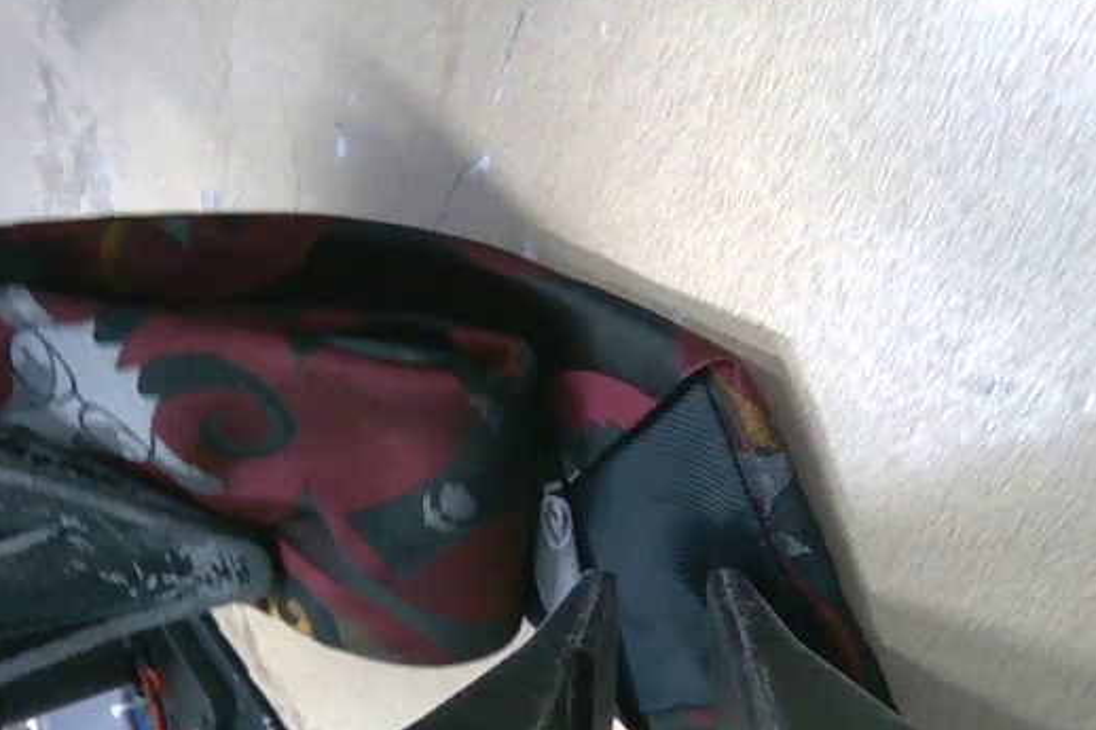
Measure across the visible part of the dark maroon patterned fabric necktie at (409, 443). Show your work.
Real span ≈ 7.6 cm
Endpoints: (347, 647), (471, 245)
Span in the image = √((471 − 347)² + (647 − 245)²) = 421 px
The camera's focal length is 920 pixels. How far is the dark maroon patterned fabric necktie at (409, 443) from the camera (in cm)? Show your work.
Distance = focal length × real span ÷ span in the image = 920 × 7.6 ÷ 421 = 16.6 cm
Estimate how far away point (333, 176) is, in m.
0.213
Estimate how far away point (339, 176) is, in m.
0.211
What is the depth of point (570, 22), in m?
0.147
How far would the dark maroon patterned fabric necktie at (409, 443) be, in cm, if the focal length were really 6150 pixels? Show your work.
Distance = focal length × real span ÷ span in the image = 6150 × 7.6 ÷ 421 = 111.0 cm
